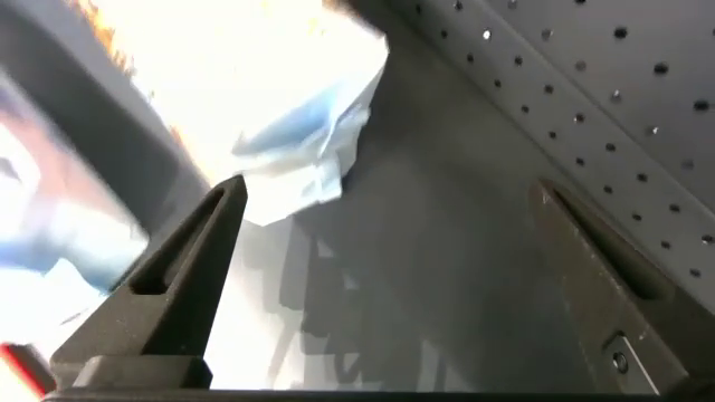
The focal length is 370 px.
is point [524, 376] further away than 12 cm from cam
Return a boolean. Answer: True
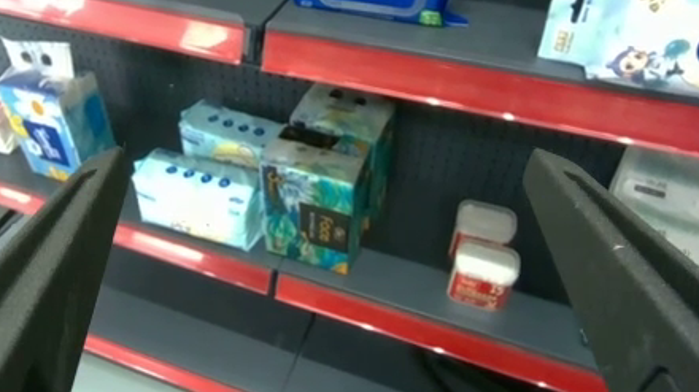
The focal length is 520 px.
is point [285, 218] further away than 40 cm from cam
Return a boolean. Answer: True
